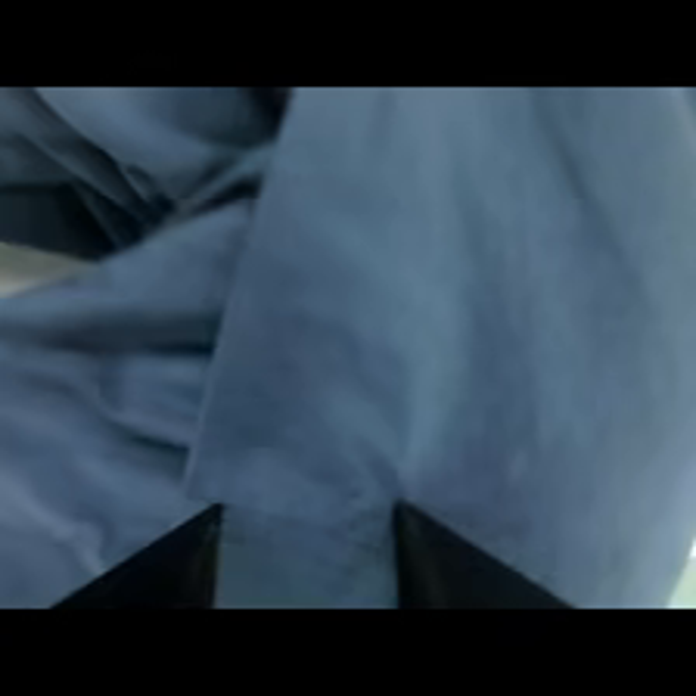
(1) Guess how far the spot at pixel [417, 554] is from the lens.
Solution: about 6.7 in
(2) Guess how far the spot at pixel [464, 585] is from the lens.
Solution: about 5.6 in
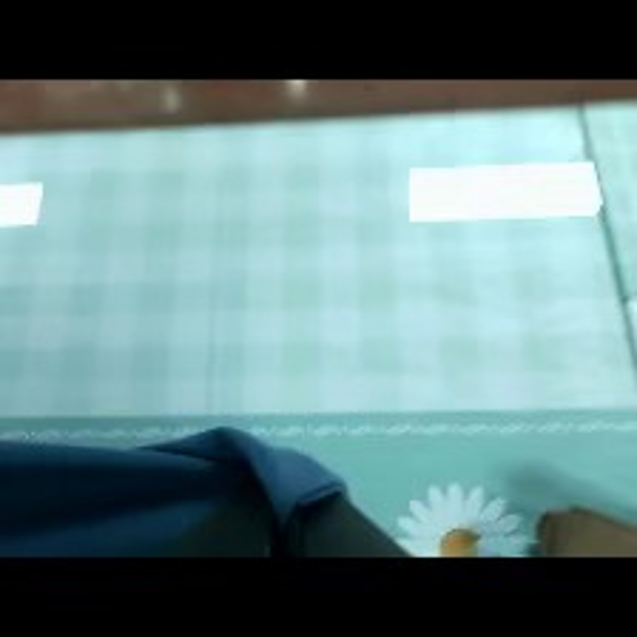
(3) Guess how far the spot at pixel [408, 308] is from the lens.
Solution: about 26.7 in
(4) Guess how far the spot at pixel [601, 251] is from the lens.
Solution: about 26.8 in
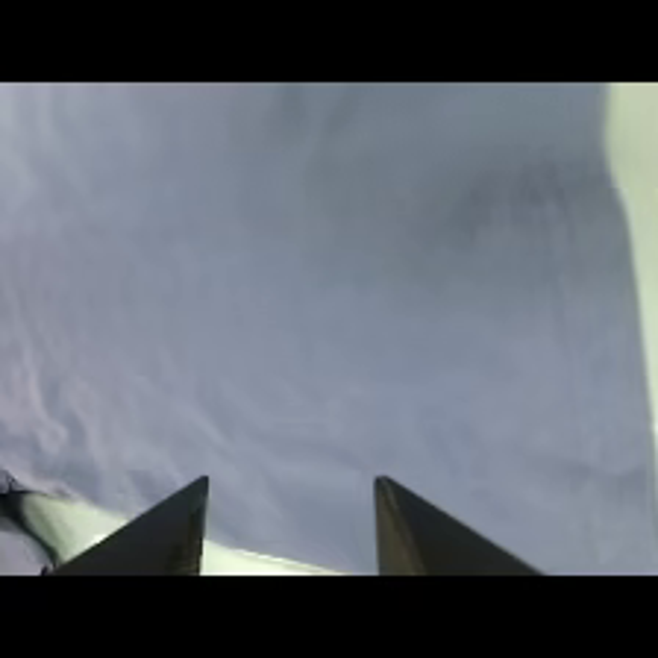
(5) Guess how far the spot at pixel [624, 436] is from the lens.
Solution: about 8.2 in
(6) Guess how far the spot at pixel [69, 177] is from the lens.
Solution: about 13.2 in
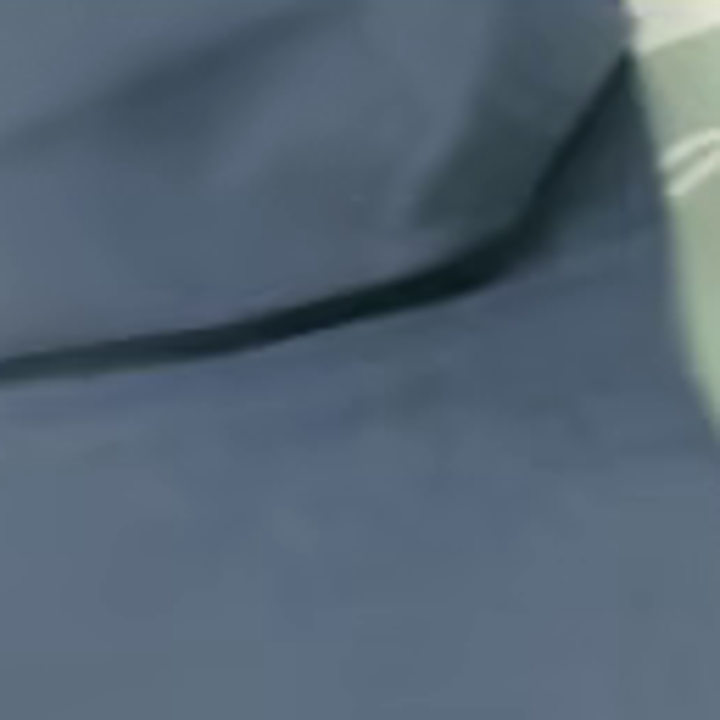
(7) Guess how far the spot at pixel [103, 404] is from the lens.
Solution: about 11.6 in
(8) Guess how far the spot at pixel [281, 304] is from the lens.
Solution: about 10.5 in
